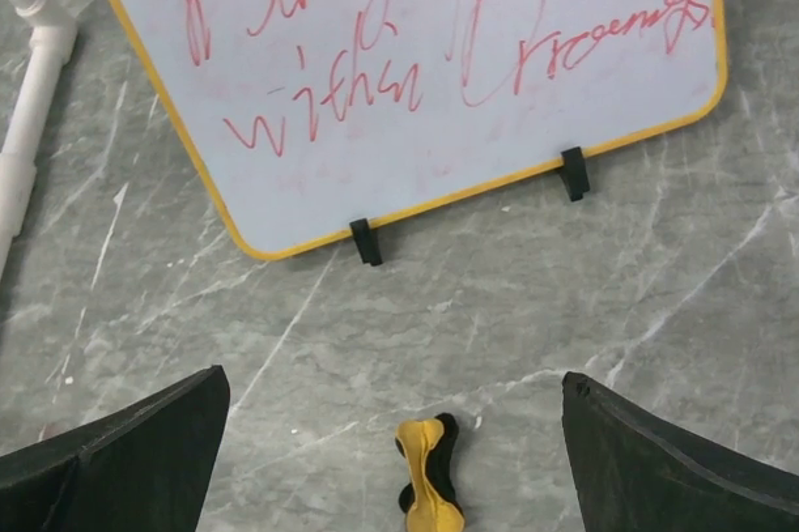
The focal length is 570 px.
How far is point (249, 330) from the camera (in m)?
0.430
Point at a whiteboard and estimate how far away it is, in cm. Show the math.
Position in the image: (358, 107)
Edge pixels: (177, 129), (672, 129)
Span in the image = 672 − 177 = 495 px
Actual span ≈ 33.0 cm
Distance from the camera = focal length × actual span ÷ span in the image = 570 × 33.0 ÷ 495 = 38.0 cm
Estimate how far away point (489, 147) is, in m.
0.382
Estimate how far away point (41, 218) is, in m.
0.509
